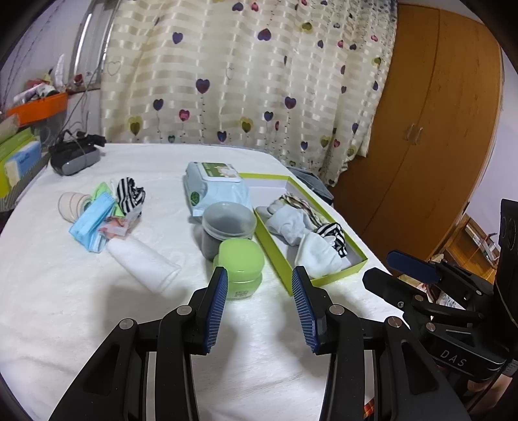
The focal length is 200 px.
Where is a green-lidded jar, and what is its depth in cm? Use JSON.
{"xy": [242, 256], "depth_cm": 20.2}
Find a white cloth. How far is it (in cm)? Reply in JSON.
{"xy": [317, 255], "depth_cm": 25.8}
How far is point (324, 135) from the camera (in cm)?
98.2
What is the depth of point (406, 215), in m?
0.796
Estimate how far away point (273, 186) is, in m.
0.472
